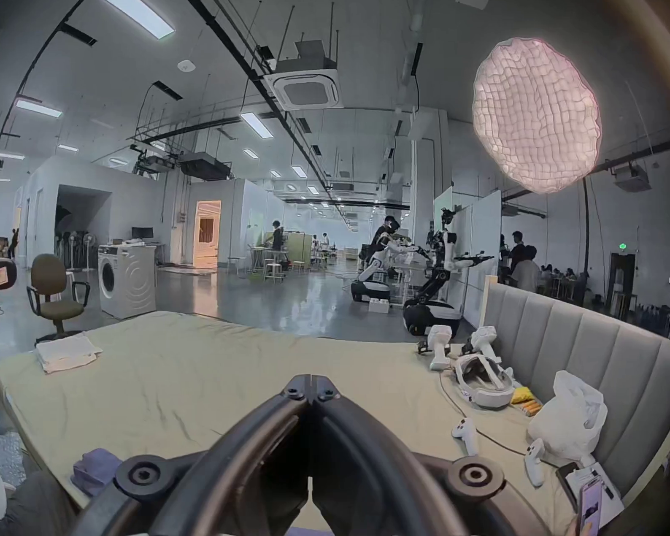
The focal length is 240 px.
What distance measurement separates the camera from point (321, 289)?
5.289 metres

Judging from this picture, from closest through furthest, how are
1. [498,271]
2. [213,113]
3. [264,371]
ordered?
1. [264,371]
2. [498,271]
3. [213,113]

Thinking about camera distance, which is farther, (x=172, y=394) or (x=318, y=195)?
(x=318, y=195)

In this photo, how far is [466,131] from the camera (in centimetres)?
599.0

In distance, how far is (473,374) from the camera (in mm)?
792

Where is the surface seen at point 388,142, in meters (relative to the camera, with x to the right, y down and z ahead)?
(1.799, -4.055, 7.053)

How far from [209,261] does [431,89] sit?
8237 millimetres

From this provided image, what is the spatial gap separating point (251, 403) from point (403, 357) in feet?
2.278

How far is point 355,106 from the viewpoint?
5838 mm

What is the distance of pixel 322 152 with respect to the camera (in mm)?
8145

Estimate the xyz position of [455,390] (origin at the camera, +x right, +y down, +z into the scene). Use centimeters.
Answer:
(44.2, 43.1, 72.1)

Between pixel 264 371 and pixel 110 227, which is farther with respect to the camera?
pixel 110 227

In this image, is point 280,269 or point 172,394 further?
point 280,269

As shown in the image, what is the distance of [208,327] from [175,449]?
86.0 cm

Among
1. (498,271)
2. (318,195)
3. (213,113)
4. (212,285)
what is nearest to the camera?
(498,271)

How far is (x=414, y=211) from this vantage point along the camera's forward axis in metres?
5.950

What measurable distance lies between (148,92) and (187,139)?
7.564 ft

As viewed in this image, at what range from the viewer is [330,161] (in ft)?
26.918

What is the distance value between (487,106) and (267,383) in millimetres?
1753

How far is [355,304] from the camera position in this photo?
160.86 inches

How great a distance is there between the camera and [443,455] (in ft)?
1.400

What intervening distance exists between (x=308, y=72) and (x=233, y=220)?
210.04 inches

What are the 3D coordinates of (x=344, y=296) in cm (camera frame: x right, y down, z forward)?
(18.5, 55.8, 475.7)
